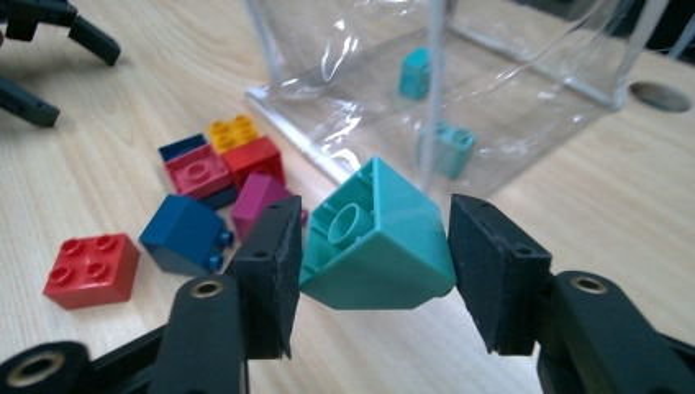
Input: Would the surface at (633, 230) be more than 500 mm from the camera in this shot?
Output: nope
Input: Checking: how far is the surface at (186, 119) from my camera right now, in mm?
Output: about 286 mm
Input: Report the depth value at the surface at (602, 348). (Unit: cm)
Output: about 4.9 cm
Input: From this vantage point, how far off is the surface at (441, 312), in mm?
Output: about 185 mm
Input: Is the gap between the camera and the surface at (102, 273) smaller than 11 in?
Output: yep
